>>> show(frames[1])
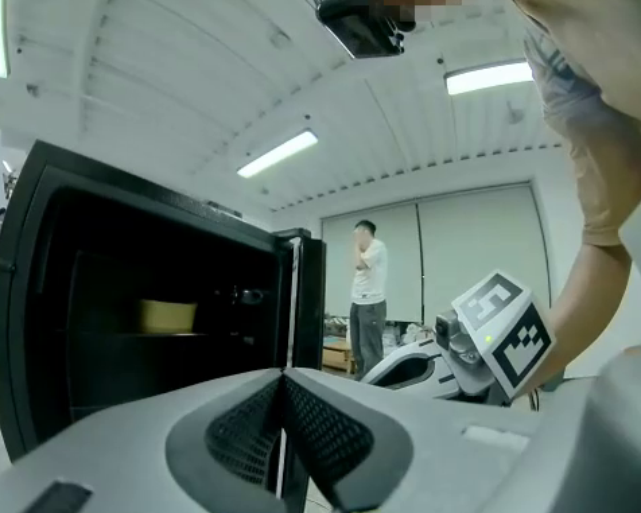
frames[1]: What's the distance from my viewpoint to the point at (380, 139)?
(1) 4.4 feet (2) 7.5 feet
2
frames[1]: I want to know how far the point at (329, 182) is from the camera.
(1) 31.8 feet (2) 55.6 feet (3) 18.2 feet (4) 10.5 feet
4
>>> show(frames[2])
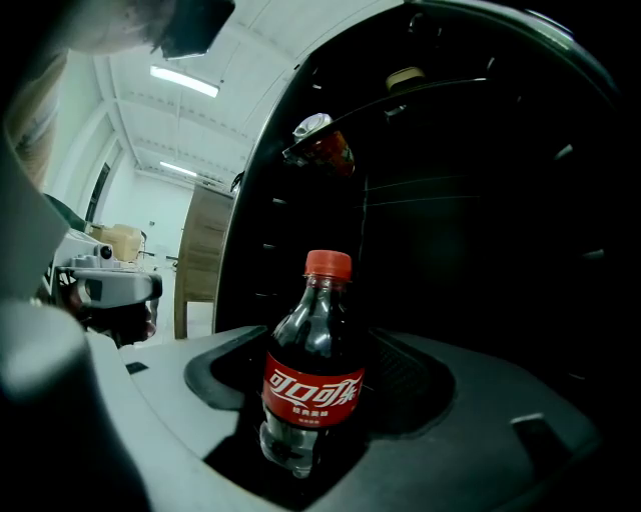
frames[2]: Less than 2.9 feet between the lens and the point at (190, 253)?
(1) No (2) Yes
2
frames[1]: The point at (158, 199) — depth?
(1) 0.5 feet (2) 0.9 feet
1
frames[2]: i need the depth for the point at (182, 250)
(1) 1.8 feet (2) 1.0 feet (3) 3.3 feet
1
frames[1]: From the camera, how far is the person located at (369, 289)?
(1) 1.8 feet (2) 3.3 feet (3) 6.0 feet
3
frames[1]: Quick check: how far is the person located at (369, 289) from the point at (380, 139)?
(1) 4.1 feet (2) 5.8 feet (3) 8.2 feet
2
